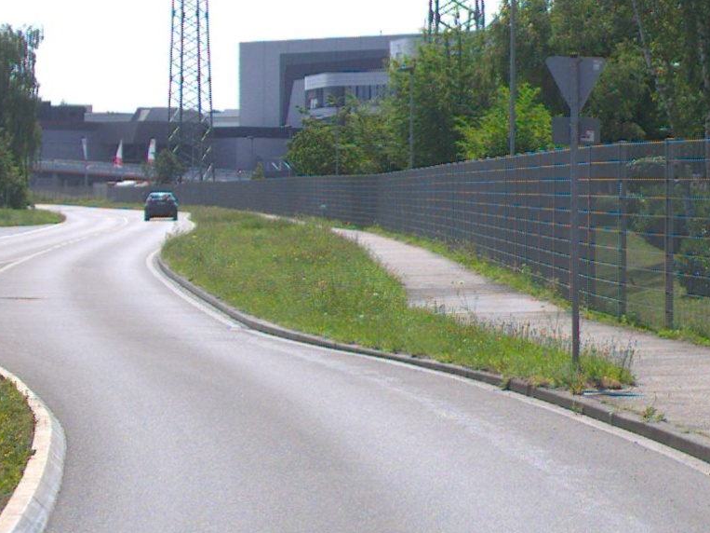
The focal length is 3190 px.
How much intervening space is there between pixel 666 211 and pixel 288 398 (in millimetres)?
11298

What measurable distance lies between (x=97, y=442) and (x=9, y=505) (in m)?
5.14

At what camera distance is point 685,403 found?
24064 millimetres

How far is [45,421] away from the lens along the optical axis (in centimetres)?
2181

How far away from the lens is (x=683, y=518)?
16.7 meters

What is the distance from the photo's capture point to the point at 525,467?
19435mm

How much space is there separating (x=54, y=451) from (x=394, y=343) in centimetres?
1472

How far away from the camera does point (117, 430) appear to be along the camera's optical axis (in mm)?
21864

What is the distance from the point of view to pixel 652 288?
36723 mm

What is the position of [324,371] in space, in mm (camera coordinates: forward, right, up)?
(29408, -279, -960)

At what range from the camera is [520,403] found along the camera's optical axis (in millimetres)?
25406

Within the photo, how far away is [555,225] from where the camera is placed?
48.9m

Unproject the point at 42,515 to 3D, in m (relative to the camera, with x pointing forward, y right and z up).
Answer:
(15.29, -1.48, -1.18)

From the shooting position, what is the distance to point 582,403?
82.3 feet

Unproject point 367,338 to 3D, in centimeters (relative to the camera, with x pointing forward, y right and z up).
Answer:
(3399, 13, -77)
